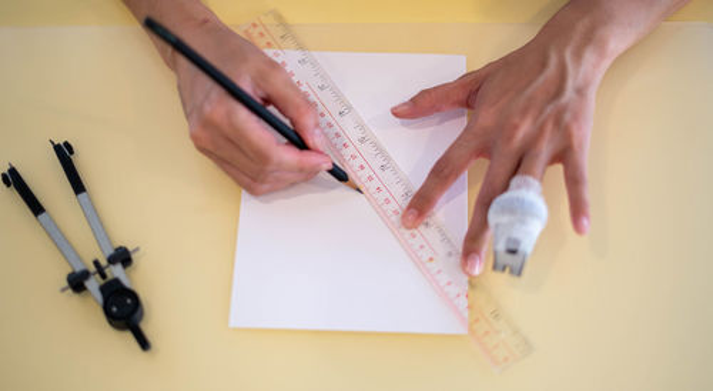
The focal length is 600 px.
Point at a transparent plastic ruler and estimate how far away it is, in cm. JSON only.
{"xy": [391, 194], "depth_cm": 44.1}
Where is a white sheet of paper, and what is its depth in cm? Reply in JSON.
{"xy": [341, 227], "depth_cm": 43.5}
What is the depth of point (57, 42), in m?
0.49
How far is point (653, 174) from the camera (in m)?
0.45
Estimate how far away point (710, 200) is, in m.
0.45
